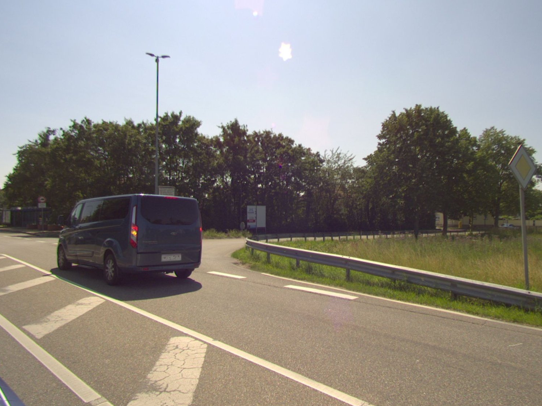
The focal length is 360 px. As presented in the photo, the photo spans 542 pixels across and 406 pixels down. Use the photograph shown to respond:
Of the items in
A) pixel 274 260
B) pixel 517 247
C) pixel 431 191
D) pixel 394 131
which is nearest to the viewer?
pixel 274 260

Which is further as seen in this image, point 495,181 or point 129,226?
point 495,181

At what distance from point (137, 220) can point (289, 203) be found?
124 ft

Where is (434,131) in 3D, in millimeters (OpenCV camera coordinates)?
(16764, -7141, 36769)

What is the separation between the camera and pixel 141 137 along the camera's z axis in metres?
33.5

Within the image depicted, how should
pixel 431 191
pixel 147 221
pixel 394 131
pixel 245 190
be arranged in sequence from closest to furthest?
pixel 147 221, pixel 431 191, pixel 394 131, pixel 245 190

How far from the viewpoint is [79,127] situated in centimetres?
3548

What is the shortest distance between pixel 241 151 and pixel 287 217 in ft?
35.0

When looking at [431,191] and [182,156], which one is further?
[182,156]

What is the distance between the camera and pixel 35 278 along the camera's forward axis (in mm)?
8653

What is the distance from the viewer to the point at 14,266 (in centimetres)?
1103

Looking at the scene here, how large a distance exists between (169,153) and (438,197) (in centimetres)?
2837

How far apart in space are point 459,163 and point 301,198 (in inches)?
783

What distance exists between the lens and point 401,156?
36.6m

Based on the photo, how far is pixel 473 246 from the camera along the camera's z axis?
22940 millimetres

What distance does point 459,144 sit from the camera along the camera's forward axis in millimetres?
37463

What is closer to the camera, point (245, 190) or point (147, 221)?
point (147, 221)

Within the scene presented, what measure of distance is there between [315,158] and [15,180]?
1518 inches

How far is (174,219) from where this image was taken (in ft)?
22.5

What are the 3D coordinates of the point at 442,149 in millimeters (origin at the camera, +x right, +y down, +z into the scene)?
(17283, -5265, 36028)

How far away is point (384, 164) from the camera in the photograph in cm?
3737

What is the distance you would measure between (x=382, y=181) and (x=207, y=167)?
65.7ft

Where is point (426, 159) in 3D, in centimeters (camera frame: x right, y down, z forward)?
(1791, -495, 4131)
